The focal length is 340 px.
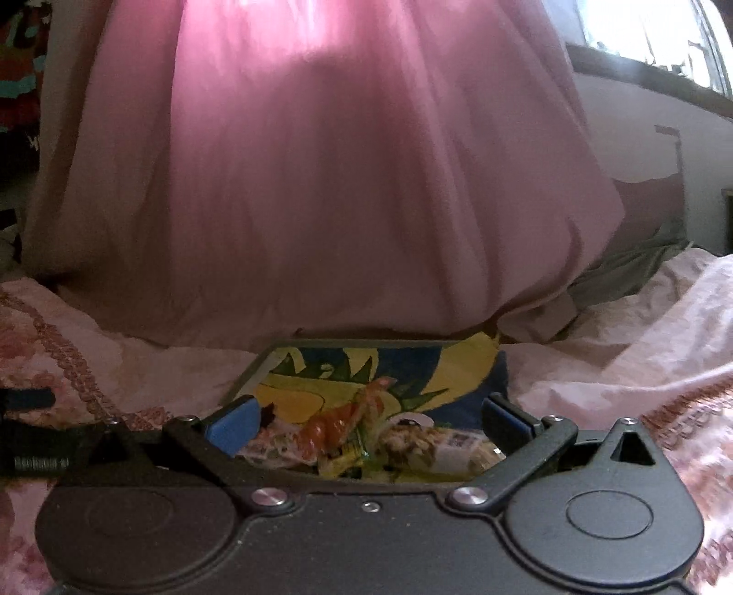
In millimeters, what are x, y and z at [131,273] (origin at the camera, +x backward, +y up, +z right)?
(-755, 115, -644)

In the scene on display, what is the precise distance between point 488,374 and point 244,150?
58.8 cm

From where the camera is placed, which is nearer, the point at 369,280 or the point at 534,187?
the point at 534,187

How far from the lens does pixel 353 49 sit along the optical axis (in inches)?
19.56

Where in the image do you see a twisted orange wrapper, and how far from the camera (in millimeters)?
[339,425], 337 millimeters

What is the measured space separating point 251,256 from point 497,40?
63.6cm

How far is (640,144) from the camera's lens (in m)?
0.527

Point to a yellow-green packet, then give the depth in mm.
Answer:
[347,457], 318 mm

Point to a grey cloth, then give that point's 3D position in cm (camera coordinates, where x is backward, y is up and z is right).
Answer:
(628, 270), at (-56.5, 9.4, 54.2)

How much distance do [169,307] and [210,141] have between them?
413mm

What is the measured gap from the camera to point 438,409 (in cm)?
41.3

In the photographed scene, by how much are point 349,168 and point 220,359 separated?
410mm

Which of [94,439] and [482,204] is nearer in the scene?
[94,439]

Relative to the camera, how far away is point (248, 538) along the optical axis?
4.4 cm

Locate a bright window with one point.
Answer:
[650,32]

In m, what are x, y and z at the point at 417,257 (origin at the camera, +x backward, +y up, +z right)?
(-0.574, 0.098, 0.080)

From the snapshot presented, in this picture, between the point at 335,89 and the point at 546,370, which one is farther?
the point at 335,89

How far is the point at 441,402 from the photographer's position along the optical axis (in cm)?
42.8

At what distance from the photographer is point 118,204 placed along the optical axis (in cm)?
64.5

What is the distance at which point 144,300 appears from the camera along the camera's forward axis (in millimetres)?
761

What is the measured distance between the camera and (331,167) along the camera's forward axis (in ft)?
1.971
